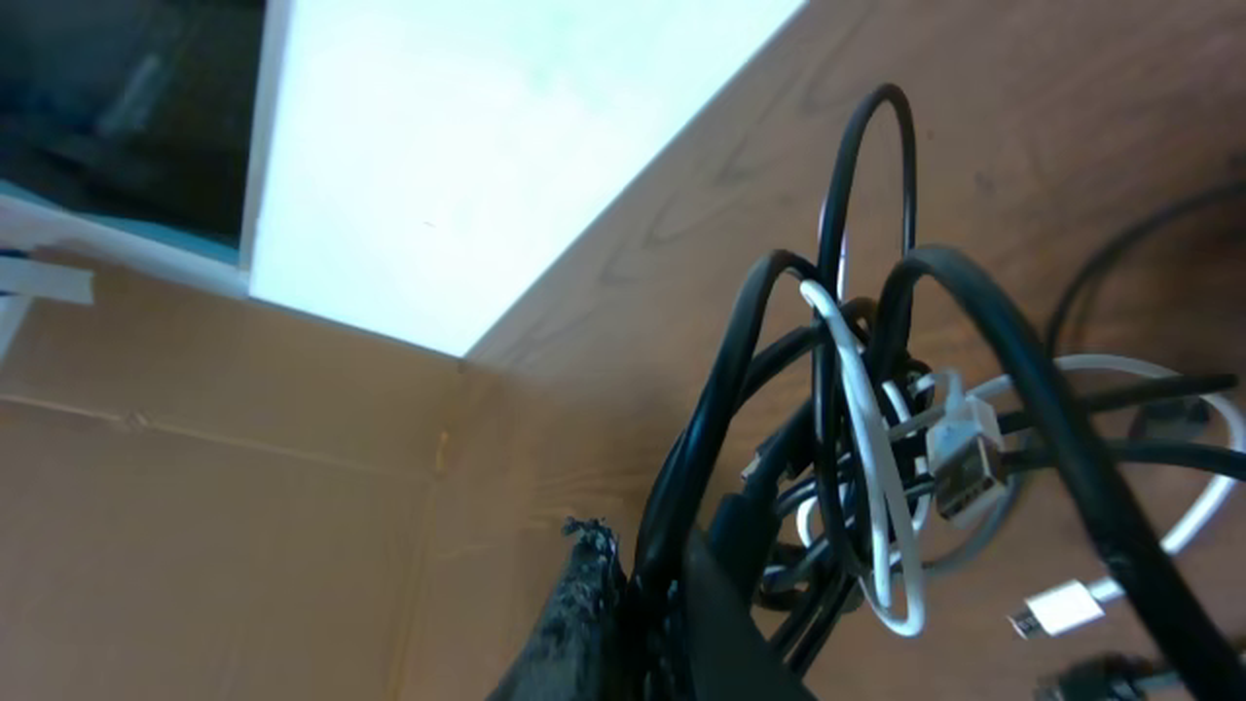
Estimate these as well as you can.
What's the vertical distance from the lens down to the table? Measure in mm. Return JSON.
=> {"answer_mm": 262}
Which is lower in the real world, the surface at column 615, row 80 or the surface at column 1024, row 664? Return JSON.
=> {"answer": "surface at column 1024, row 664"}
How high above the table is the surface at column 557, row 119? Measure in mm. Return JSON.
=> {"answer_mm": 104}
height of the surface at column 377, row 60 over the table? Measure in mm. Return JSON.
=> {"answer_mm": 273}
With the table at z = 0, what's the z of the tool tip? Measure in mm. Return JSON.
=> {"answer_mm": 210}
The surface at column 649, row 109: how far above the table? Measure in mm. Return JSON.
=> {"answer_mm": 36}
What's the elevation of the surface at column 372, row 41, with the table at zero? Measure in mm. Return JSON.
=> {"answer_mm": 282}
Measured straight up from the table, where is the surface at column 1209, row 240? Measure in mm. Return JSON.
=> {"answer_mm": 0}
